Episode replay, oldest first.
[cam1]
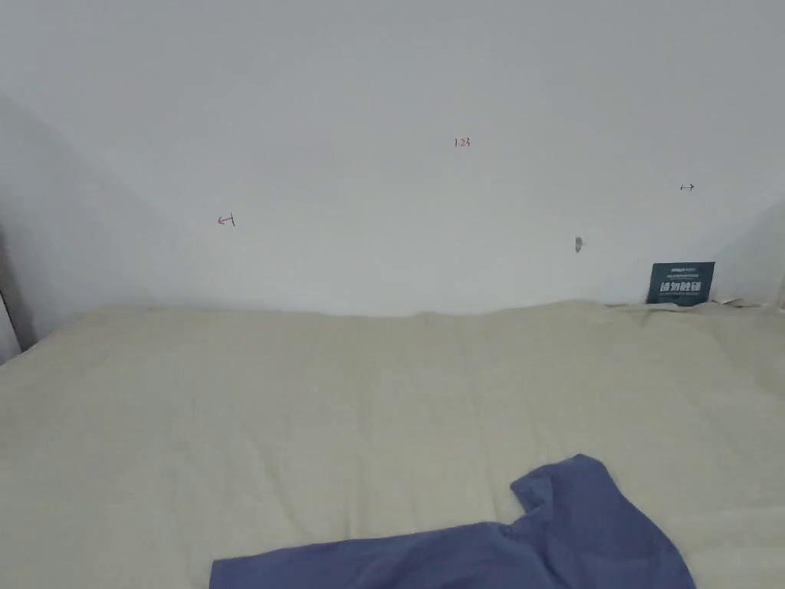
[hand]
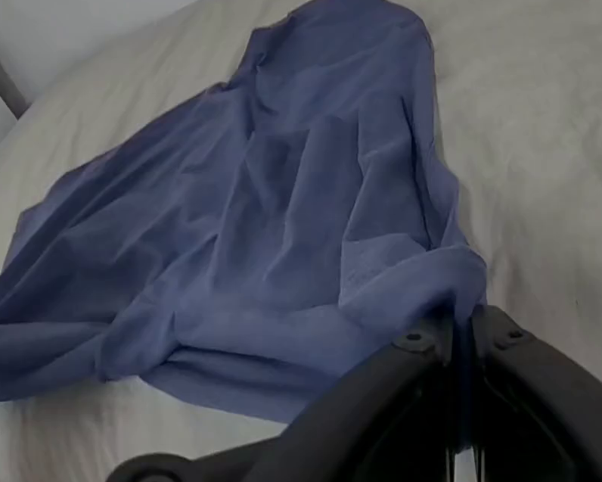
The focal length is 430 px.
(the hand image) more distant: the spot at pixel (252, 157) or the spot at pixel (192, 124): The spot at pixel (192, 124)
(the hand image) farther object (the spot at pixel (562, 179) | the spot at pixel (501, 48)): The spot at pixel (501, 48)
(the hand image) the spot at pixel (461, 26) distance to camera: 34.3 centimeters
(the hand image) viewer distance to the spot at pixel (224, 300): 27.0 centimeters
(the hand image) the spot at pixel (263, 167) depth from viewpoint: 32.1 centimeters
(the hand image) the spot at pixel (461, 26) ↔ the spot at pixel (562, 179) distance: 21.4 centimeters
